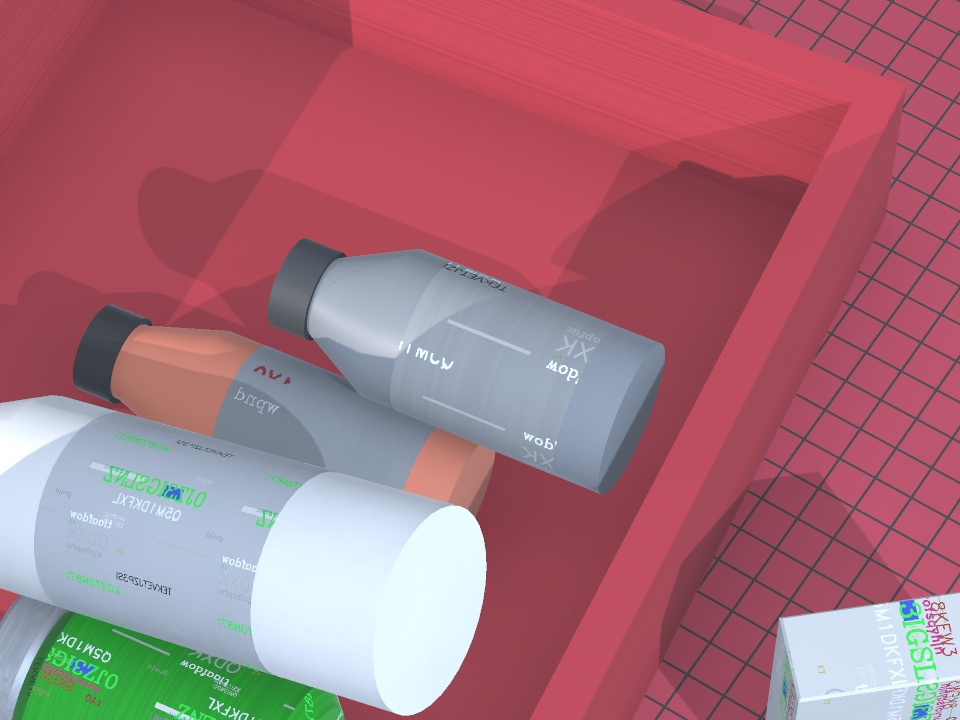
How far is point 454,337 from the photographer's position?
953mm

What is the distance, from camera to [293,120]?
1.10 meters

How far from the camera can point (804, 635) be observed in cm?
89.5

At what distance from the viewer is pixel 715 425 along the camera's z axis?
94.5cm

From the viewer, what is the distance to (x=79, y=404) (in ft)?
3.00

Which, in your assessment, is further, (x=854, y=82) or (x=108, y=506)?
(x=854, y=82)

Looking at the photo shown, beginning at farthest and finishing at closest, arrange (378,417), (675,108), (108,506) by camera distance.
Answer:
(675,108)
(378,417)
(108,506)

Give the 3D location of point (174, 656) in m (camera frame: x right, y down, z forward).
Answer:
(-0.090, 0.087, 0.917)

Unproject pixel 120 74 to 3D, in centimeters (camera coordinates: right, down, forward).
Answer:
(-12.8, -10.2, 111.2)

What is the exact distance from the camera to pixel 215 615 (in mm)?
863

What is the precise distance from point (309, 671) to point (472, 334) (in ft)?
0.46

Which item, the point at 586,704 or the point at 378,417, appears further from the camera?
the point at 378,417

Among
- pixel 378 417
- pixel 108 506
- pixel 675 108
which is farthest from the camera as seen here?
pixel 675 108

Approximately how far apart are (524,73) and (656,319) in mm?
101

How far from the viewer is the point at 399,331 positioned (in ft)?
3.14

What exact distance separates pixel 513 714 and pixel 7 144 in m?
0.28

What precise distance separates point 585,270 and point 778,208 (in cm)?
7.2

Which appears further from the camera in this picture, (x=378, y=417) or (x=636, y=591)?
(x=378, y=417)

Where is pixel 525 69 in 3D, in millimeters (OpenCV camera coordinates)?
(16, -101, 1080)

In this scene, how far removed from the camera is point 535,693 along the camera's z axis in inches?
38.50

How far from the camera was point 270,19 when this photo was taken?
1124 mm

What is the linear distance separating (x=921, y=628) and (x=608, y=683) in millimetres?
93

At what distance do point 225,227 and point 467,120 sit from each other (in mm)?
95
